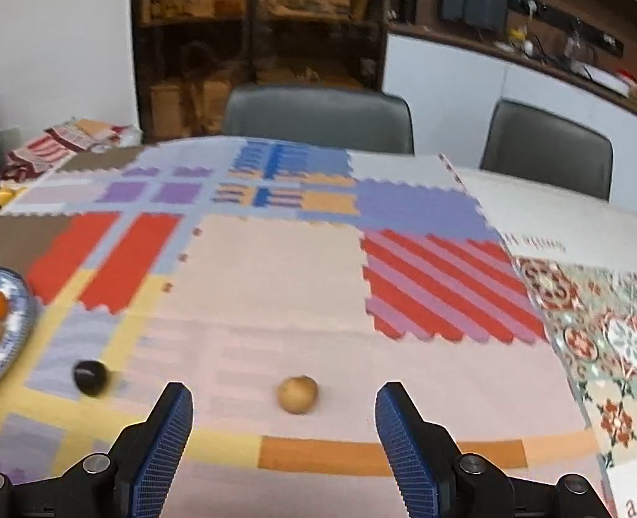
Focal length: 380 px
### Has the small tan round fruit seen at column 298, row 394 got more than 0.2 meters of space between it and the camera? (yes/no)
yes

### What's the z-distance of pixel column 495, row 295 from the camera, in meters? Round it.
Pixel column 495, row 295 sits about 0.37 meters away.

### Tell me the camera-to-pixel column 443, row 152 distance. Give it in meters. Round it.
Looks like 1.16 meters.

